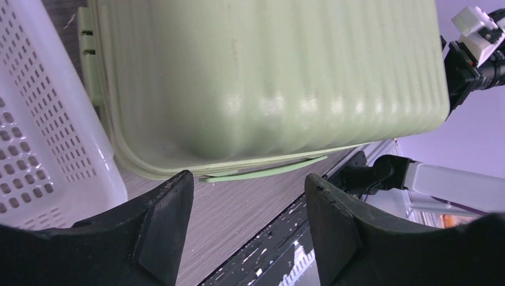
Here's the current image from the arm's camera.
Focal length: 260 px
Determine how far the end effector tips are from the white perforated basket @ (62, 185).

23.5 cm.

